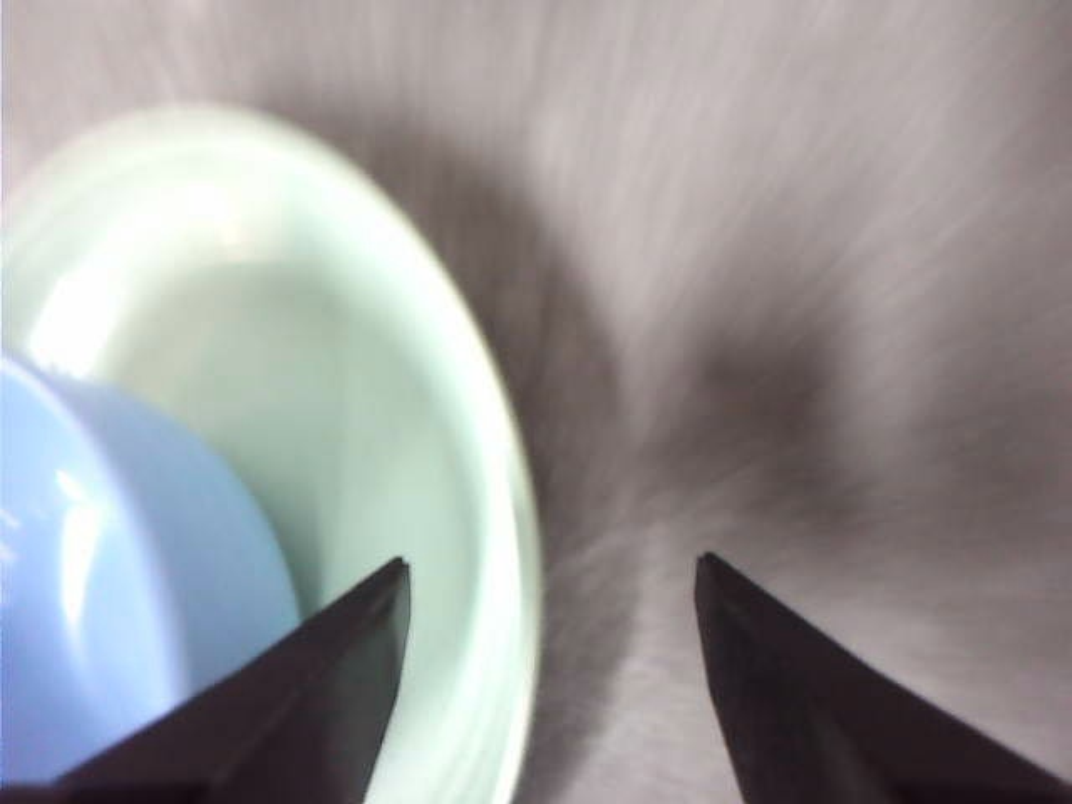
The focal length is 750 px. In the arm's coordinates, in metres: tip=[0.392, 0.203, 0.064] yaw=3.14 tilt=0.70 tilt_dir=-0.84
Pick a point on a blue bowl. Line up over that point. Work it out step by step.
Blue bowl: pixel (146, 585)
Spot straight below the gripper: (627, 567)
Offset right in the picture ≈ -0.061 m
Offset up in the picture ≈ -0.002 m
Picture right, in the arm's axes = (cos(yaw), sin(yaw)) = (cos(3.14), sin(3.14)) = (-1.000, 0.002)
Picture up, in the arm's axes = (-sin(yaw), cos(yaw)) = (-0.002, -1.000)
Move = offset right × picture right + offset up × picture up = -0.061 × (-1.000, 0.002) + (-0.002) × (-0.002, -1.000) = (0.061, 0.002) m
Goal = tip + move = (0.392, 0.203) + (0.061, 0.002) = (0.453, 0.205) m
Distance to move = √(0.061² + 0.002²) = 0.061 m
Lined up to begin with (within 0.02 m)? 0.061 ≥ 0.02, so no
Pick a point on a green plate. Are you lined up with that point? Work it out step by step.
Green plate: pixel (203, 260)
Spot straight below the gripper: (627, 567)
Offset right in the picture ≈ -0.117 m
Offset up in the picture ≈ 0.076 m
Picture right, in the arm's axes = (cos(yaw), sin(yaw)) = (cos(3.14), sin(3.14)) = (-1.000, 0.002)
Picture up, in the arm's axes = (-sin(yaw), cos(yaw)) = (-0.002, -1.000)
Move = offset right × picture right + offset up × picture up = -0.117 × (-1.000, 0.002) + 0.076 × (-0.002, -1.000) = (0.117, -0.076) m
Goal = tip + move = (0.392, 0.203) + (0.117, -0.076) = (0.509, 0.127) m
Distance to move = √(0.117² + (-0.076)²) = 0.140 m
Lined up (within 0.02 m)? 0.140 ≥ 0.02, so no
